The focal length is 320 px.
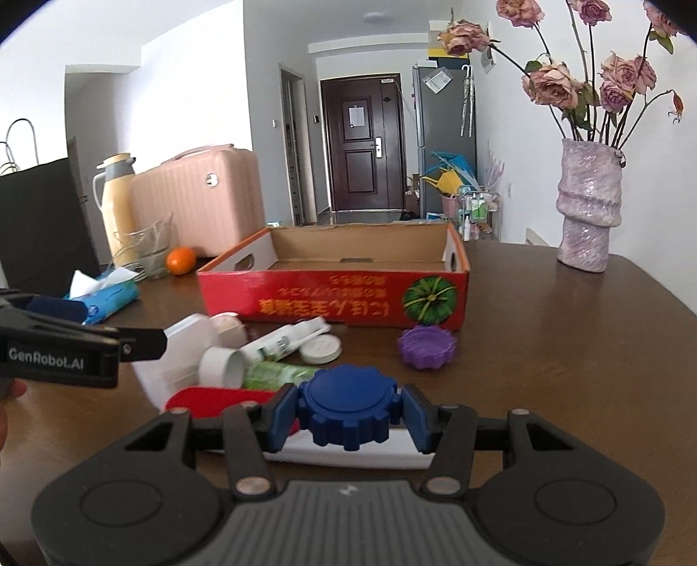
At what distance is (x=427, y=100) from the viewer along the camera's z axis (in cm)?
244.8

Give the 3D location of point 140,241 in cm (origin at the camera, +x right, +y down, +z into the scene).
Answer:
(-46.5, -16.2, 59.9)

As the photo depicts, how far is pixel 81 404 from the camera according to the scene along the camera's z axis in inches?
10.39

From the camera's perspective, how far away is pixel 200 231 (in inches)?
24.60

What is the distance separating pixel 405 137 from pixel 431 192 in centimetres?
189.2

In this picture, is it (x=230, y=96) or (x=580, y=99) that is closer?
(x=580, y=99)

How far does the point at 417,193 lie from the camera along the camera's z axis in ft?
12.388

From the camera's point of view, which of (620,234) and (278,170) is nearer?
(620,234)

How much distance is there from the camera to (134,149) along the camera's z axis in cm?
264.5

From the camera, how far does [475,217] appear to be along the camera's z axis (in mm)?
1818

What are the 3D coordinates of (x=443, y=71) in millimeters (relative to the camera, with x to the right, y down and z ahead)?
(853, -2227, 2248)

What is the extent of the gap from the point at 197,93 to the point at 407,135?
116.17 inches

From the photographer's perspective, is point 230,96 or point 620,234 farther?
point 230,96

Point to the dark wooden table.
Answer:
(566, 370)

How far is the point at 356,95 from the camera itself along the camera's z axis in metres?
3.944

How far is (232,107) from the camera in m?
2.340

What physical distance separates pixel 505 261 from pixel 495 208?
1.554 meters

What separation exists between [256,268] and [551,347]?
1.490ft

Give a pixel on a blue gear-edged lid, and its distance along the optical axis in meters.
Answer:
[349, 403], 0.122 meters
